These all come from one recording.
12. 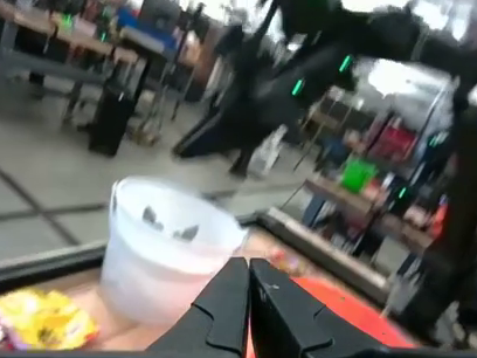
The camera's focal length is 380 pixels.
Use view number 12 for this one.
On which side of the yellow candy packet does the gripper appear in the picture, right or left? right
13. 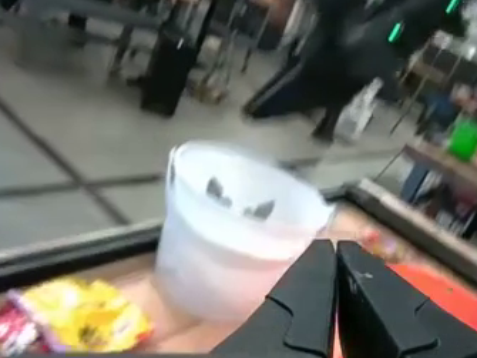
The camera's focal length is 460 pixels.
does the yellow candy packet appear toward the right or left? left
